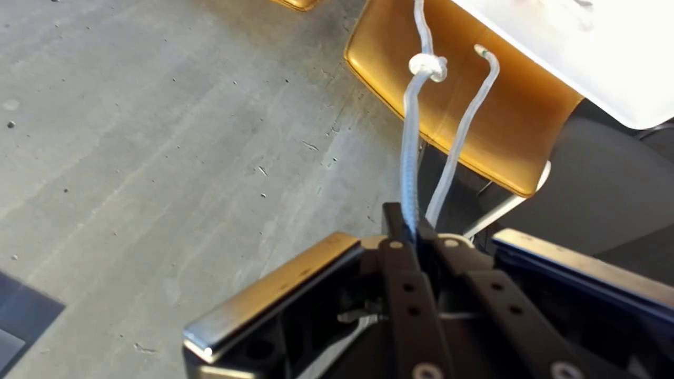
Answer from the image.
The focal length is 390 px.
Prompt: From where this photo was taken, how far away is the spot @ (621, 89) in inches?
Response: about 22.0in

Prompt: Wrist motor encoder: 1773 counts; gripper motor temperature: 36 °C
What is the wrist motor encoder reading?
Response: 1773 counts

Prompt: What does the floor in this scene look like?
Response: It is a smooth grey floor with faint streaks and small bits of debris scattered on it.

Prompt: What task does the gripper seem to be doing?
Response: Handling a knotted rope or cord

Prompt: Along the viewing direction, how far away is pixel (587, 215) in inches?
Response: about 49.1in

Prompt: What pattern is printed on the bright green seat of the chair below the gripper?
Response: The chair's seat isn't green; it is a plain orange-tan color.

Prompt: Looking at this photo, what's the depth of pixel (600, 125) in inches?
Response: about 40.9in

